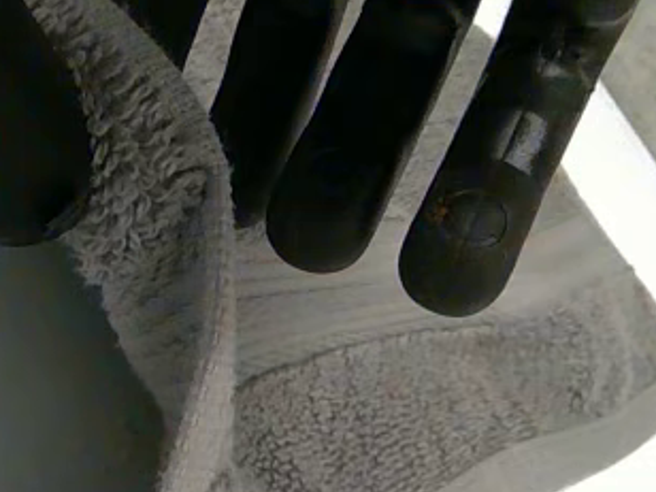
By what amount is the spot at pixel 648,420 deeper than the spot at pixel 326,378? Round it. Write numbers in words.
six inches
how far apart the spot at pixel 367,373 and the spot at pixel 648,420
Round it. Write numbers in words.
seven inches
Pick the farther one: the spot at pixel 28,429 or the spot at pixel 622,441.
the spot at pixel 622,441
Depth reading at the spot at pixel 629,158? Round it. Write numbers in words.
twenty-four inches
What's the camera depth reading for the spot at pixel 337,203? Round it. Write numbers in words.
five inches
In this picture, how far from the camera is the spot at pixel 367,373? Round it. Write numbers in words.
nine inches
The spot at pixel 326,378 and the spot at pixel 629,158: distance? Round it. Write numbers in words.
eighteen inches
